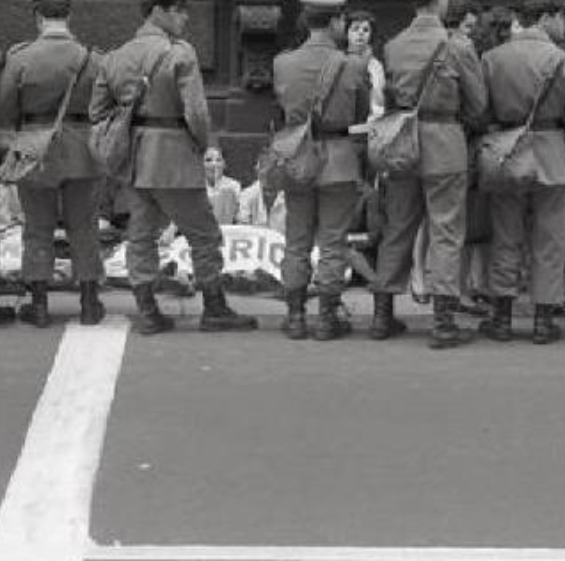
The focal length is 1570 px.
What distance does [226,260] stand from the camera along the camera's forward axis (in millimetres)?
10535

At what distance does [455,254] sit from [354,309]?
132 cm

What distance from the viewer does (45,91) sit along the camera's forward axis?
8973 mm

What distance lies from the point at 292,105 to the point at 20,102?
5.15 ft

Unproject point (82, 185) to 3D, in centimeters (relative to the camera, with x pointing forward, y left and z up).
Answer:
(922, 117, 55)

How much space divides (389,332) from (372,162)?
3.44 feet

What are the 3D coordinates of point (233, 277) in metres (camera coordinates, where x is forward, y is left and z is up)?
(10.44, 0.32, 0.02)

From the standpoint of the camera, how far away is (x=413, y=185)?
9.07 metres

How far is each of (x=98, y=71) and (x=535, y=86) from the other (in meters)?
2.46

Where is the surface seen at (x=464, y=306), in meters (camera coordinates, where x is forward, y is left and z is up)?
(10.04, -1.16, -0.16)

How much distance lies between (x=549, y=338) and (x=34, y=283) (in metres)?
3.01

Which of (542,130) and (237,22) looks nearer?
(542,130)

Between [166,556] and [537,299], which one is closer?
[166,556]

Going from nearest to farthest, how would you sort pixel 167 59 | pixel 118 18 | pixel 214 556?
pixel 214 556, pixel 167 59, pixel 118 18

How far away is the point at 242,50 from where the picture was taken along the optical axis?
12569mm

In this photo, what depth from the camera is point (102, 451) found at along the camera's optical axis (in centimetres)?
668

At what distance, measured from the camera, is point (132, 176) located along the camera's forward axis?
352 inches

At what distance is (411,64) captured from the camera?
8724mm

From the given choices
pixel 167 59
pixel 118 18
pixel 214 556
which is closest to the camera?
pixel 214 556

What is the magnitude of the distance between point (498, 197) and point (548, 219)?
31 centimetres

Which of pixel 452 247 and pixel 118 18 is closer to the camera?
pixel 452 247

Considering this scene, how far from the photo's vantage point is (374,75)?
10489 mm

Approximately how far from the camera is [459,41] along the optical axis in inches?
342
